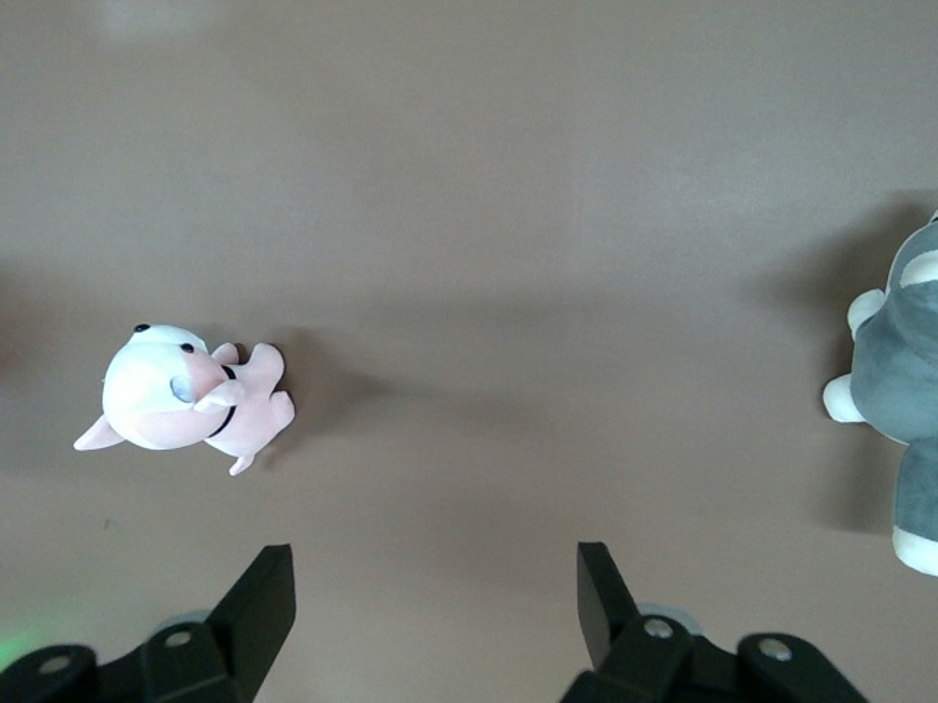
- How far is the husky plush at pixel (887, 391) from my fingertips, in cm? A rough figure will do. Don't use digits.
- forty centimetres
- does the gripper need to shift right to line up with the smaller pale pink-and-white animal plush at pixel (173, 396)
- no
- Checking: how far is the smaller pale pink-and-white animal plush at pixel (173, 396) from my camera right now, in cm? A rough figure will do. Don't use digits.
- forty-seven centimetres
